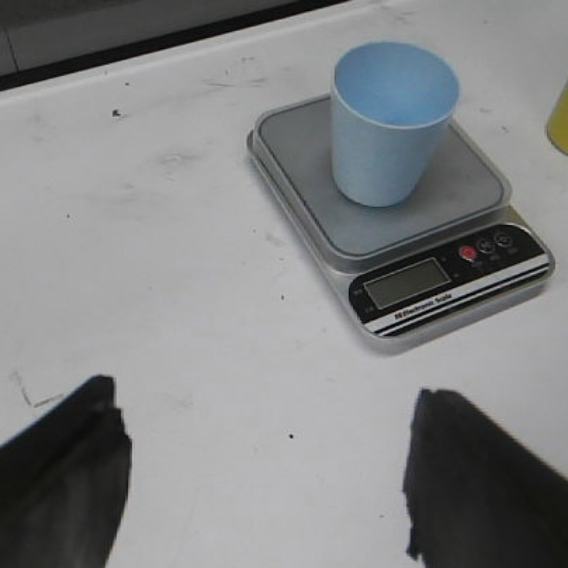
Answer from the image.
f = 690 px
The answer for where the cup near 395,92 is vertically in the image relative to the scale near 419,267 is up.
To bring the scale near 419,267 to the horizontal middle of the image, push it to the left.
